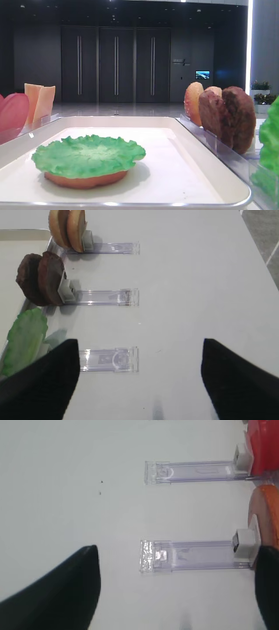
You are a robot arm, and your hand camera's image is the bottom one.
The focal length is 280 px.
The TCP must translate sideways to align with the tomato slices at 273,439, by 12.4 cm to the right.
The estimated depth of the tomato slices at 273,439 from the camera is 35.1 cm.
